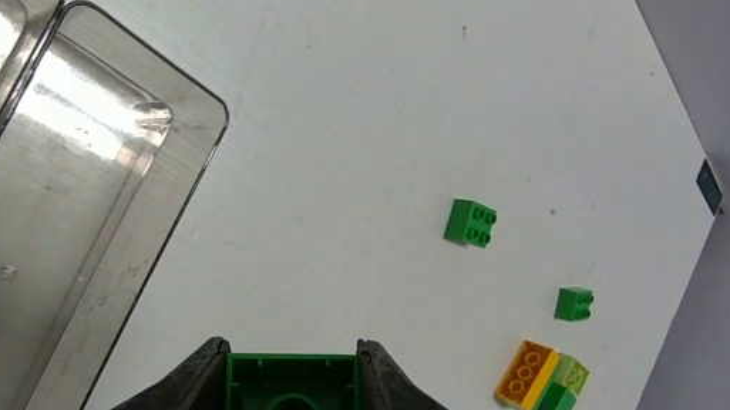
- If the gripper ignored the item closer to the image's bottom edge, which of the green square lego at pixel x=470, y=224 or the orange-and-green block at pixel x=542, y=383 would it pick?
- the green square lego
- A tally swapped the sizes of the two items. Which item, the orange-and-green block at pixel x=542, y=383 or the green square lego at pixel x=470, y=224, did it record as the large one?
- the green square lego
